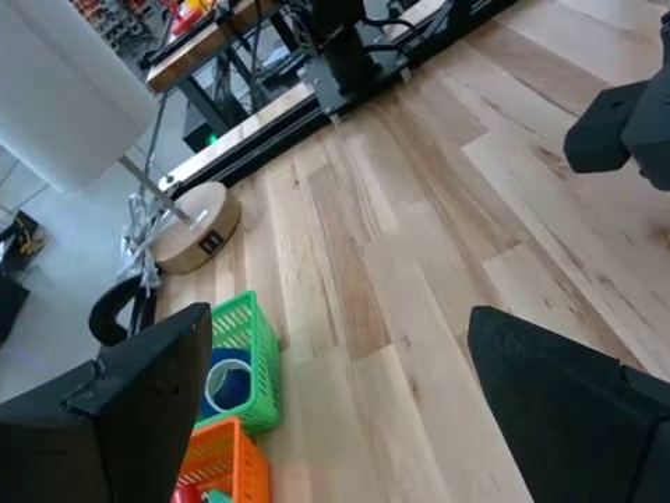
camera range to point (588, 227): 0.343 metres
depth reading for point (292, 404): 0.374 metres
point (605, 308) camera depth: 0.301 metres
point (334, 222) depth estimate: 0.498 metres
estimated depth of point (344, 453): 0.325 metres
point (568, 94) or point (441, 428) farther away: point (568, 94)
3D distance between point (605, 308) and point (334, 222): 0.272 metres
